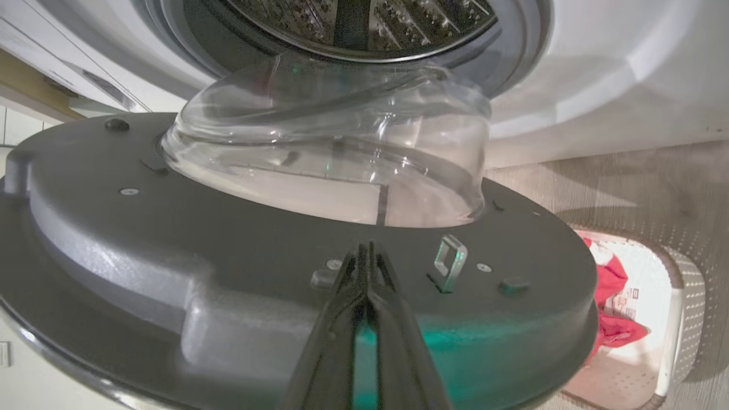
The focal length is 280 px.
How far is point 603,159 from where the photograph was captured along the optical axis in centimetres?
49.5

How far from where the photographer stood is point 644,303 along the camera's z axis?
36.6cm

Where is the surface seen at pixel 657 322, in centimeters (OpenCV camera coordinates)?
(39.1, 15.7, 35.3)

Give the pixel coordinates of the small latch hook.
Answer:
(450, 259)

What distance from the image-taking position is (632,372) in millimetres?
351

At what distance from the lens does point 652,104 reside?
29.4 centimetres

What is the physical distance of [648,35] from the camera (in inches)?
8.09

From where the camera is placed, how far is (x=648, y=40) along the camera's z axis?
8.28 inches

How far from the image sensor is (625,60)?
0.239m

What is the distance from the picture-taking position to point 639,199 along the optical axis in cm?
44.4

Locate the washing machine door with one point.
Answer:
(171,238)
